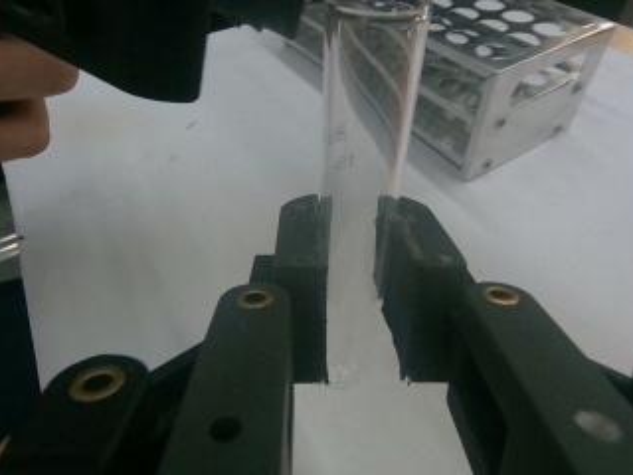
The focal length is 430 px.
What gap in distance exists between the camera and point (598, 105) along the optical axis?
0.324 metres

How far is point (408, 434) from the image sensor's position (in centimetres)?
17.3

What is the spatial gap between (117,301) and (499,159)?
0.795 ft

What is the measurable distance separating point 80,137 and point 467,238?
11.25 inches

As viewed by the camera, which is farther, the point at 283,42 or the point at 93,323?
the point at 283,42

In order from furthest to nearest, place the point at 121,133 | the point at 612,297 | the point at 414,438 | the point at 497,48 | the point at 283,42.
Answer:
the point at 283,42 → the point at 121,133 → the point at 497,48 → the point at 612,297 → the point at 414,438

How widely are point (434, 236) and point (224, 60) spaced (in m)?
0.373

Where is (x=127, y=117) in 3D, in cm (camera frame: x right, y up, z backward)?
(-14.9, 9.4, -33.9)

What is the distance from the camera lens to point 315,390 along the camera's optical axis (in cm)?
18.7

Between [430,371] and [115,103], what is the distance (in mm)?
355

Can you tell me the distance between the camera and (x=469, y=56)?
0.231m

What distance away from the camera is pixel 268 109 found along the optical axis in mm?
339

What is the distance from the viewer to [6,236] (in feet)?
3.746

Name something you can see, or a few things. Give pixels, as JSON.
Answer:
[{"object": "clear test tube", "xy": [372, 119]}]

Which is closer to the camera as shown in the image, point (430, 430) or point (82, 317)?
point (430, 430)

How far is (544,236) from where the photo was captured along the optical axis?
0.240 meters

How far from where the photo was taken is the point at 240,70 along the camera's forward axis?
0.385 m

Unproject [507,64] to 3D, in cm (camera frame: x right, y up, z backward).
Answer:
(10.0, 9.1, -22.4)
